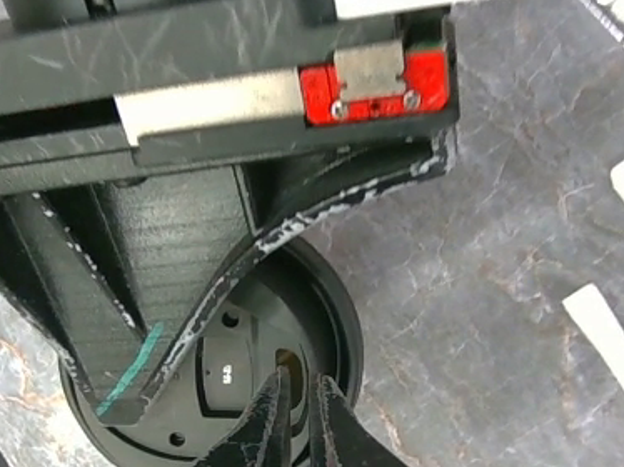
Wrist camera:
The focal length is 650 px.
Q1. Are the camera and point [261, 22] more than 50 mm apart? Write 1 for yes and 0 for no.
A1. 1

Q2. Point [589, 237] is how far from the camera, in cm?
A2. Approximately 27.8 cm.

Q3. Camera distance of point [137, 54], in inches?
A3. Approximately 3.7 in.

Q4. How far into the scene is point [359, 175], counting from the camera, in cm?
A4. Approximately 11.2 cm.

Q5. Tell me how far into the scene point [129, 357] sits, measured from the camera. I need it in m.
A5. Approximately 0.156 m.

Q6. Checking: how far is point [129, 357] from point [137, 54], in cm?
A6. Approximately 8.6 cm.

